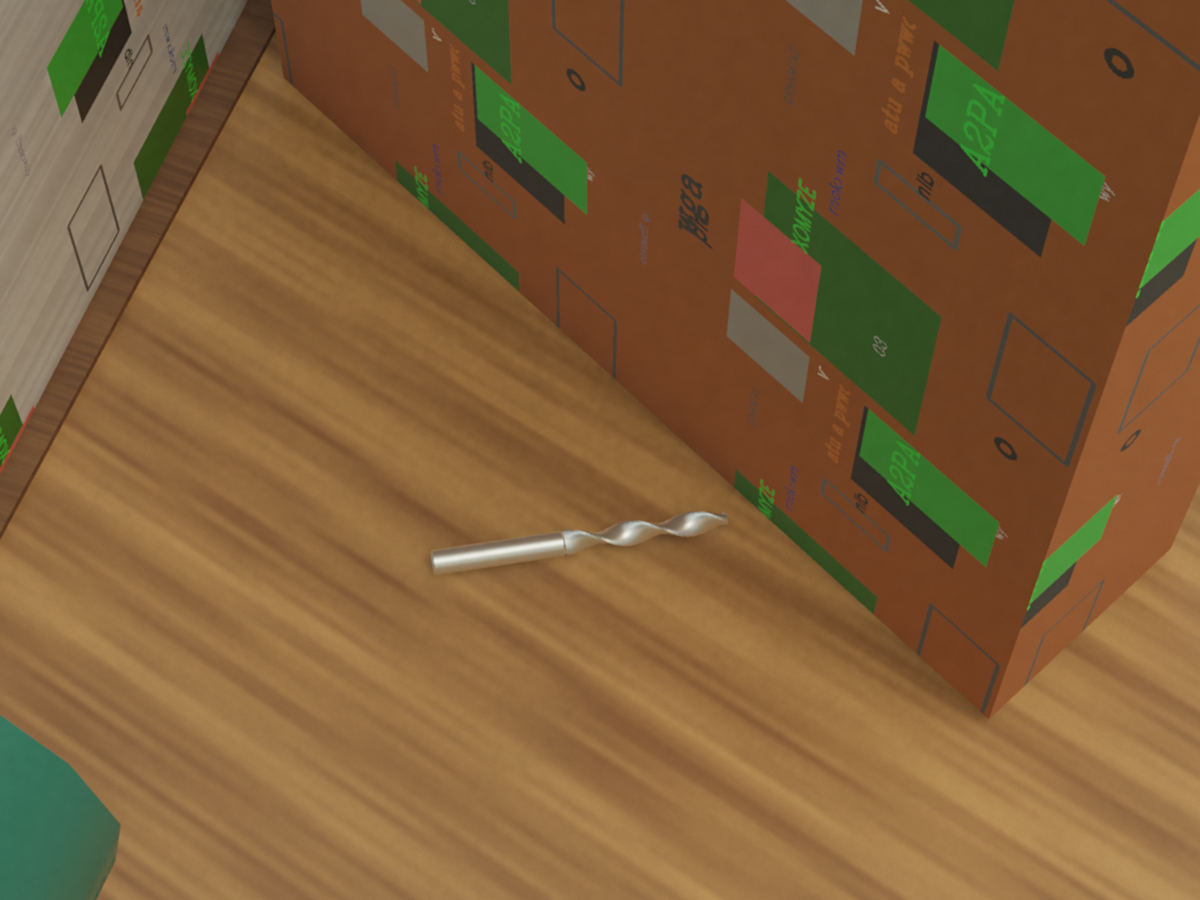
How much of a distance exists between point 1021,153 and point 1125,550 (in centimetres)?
13.7

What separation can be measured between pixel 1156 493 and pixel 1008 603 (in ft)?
0.115

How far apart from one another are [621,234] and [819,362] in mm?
51

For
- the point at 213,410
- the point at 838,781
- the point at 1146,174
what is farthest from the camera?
the point at 213,410

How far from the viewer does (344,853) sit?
0.479 m

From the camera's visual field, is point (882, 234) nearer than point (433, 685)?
Yes

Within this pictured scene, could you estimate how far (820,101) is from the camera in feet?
1.293

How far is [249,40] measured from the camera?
1.862ft

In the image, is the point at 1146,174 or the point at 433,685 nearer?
the point at 1146,174

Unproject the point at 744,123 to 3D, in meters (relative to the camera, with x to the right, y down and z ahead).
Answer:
(0.023, -0.052, 0.417)

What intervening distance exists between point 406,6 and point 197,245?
0.272 ft

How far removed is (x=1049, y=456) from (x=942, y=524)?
0.048 metres

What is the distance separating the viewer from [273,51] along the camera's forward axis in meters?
0.569

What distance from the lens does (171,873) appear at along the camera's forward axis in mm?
477

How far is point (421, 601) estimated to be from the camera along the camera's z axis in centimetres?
50.4

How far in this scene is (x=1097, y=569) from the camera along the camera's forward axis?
1.545 feet

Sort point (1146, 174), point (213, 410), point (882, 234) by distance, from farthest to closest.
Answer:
point (213, 410)
point (882, 234)
point (1146, 174)

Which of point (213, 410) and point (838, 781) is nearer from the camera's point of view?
point (838, 781)

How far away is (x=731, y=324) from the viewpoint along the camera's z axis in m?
0.469

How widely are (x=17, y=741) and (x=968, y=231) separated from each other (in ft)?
0.590

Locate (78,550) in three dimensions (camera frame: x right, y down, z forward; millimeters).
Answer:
(-102, 20, 509)

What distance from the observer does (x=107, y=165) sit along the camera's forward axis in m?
0.521

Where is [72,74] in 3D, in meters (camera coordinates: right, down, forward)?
(-0.099, -0.071, 0.490)
